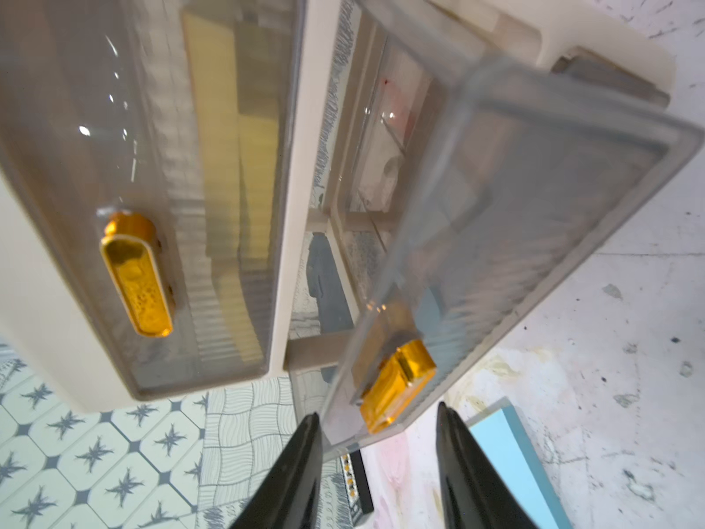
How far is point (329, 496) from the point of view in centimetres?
59.0

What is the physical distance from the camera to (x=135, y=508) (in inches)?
20.66

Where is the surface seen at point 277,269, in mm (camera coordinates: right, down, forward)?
(-33, 2, 136)

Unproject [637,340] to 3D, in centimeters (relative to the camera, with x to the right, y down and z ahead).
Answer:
(13.9, 3.5, 13.4)

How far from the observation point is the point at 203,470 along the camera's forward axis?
57.3cm

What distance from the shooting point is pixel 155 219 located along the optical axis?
108 millimetres

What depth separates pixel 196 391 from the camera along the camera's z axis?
195 mm

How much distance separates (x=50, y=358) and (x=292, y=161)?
0.143 metres

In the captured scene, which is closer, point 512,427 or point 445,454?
point 445,454

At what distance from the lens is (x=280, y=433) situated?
0.641 metres

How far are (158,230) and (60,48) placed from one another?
0.051 meters

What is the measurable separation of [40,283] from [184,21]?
0.101 meters

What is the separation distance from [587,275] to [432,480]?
252 millimetres

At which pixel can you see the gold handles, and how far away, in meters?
(138, 274), 0.114 meters

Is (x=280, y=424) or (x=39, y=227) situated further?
(x=280, y=424)

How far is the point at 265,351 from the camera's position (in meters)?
0.181

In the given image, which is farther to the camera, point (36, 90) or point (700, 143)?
point (700, 143)

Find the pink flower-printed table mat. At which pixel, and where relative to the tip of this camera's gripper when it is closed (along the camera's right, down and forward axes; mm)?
(644, 321), offset (132, -24, 35)

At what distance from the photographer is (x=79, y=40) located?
7.3cm
